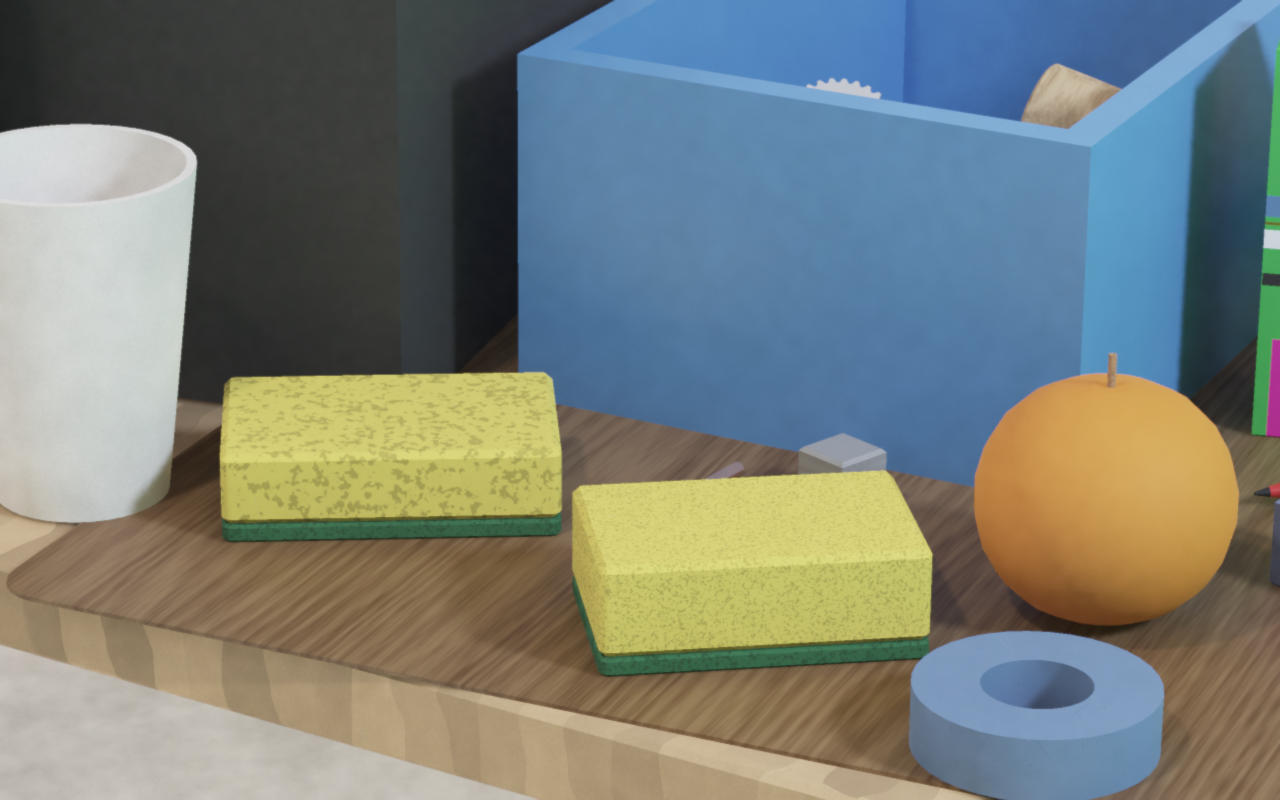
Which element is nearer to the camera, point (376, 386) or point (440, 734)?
point (440, 734)

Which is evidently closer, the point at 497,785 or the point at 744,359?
the point at 497,785

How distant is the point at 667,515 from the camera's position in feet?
4.266

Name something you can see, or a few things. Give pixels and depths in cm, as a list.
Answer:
- cup [90, 317]: 134.7 cm

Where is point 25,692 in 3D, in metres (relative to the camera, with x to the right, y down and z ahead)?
(-0.415, 0.197, 2.977)

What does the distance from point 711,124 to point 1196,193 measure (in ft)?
0.545

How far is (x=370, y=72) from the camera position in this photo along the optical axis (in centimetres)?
141.2

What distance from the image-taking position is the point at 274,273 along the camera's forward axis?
1449 mm

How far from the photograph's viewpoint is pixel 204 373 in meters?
1.471

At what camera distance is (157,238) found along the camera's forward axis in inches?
53.09

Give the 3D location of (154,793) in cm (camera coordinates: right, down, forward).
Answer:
(-31.2, 25.3, 283.9)

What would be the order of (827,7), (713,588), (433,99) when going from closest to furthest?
(713,588)
(433,99)
(827,7)

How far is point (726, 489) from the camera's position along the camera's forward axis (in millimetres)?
1319

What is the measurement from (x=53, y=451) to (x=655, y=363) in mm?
207

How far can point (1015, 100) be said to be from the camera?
168.2 centimetres

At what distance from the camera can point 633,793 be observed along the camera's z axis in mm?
1250

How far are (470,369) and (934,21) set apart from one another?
28.4cm

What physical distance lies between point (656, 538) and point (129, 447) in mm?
188
